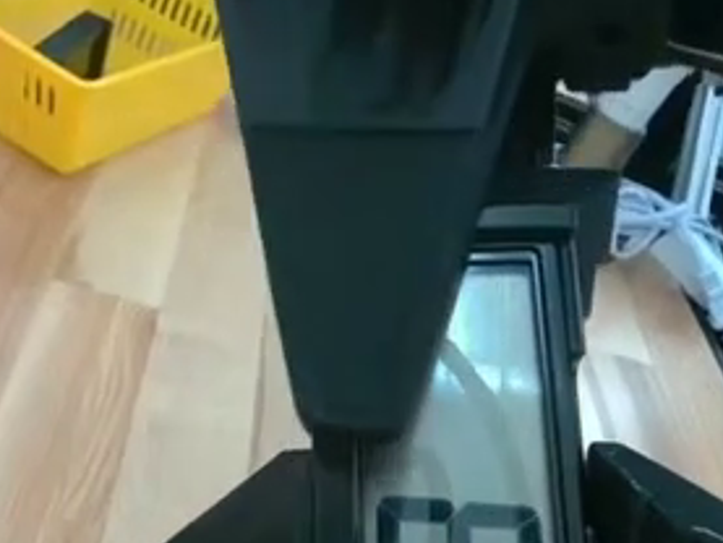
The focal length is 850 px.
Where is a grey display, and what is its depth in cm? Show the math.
Position in the image: (455, 484)
Endpoints: (365, 468), (550, 451)
Apparent size = √((550 − 365)² + (468 − 451)²) = 186 px
Actual size ≈ 2.1 cm
Depth = focal length × actual size / apparent size = 850 × 2.1 / 186 = 9.6 cm
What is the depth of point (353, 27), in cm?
10.3
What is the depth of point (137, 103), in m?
0.395
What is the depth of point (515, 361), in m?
0.102
